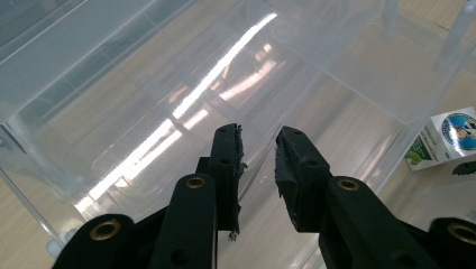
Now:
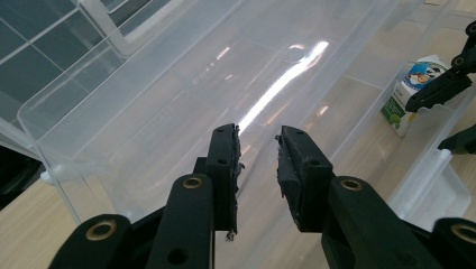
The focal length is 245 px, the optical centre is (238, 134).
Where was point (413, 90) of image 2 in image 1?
[451, 145]
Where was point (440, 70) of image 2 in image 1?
[475, 126]
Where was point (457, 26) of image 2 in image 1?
[469, 57]
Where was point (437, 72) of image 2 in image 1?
[473, 128]
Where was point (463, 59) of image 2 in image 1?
moved
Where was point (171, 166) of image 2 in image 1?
hidden
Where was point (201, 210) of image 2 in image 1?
on the gripper
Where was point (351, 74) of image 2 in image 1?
[372, 94]
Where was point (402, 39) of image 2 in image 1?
[422, 62]
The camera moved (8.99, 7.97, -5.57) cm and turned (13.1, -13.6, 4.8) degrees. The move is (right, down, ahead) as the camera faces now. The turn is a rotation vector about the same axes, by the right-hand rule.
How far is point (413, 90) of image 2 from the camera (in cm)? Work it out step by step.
In image 1: (451, 145)
Lens distortion: small
With the camera's turn undone = (451, 145) rotated by (-13.1, 13.6, -4.8) degrees = (597, 188)
Parallax in x = 597 - 413 = 184 px
Pixels from centre = 597 - 238 = 359 px
Depth = (focal length * move right - pixels from centre * move ahead) / parallax = (245 * 8.99 - 359 * (-5.57)) / 184 = (2202.55 - (-1999.63)) / 184 = 4202.18 / 184 = 22.8 cm
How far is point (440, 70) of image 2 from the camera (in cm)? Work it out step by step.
In image 1: (475, 126)
Lens distortion: small
With the camera's turn undone = (475, 126) rotated by (-13.1, 13.6, -4.8) degrees = (629, 160)
Parallax in x = 629 - 440 = 189 px
Pixels from centre = 629 - 238 = 391 px
Depth = (focal length * move right - pixels from centre * move ahead) / parallax = (245 * 8.99 - 391 * (-5.57)) / 189 = (2202.55 - (-2177.87)) / 189 = 4380.42 / 189 = 23.2 cm
